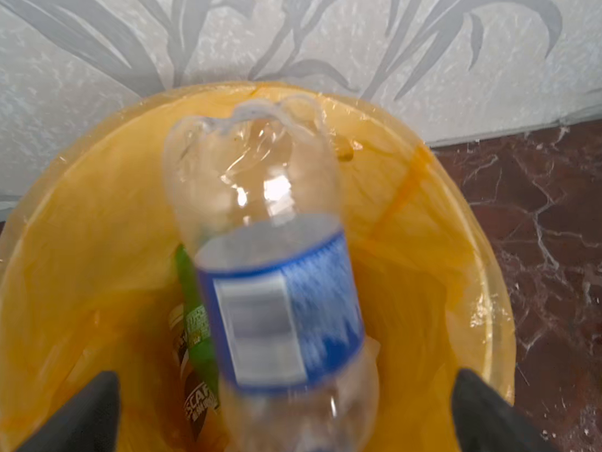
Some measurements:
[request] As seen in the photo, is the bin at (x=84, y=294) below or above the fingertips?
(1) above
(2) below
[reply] 1
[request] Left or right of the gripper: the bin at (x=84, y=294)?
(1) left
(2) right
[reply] 1
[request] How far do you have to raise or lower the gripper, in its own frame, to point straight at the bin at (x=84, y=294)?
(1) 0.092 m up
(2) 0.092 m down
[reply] 2
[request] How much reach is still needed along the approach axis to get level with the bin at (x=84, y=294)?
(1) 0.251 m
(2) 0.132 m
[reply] 2
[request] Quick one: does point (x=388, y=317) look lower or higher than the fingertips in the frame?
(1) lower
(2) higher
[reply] 2
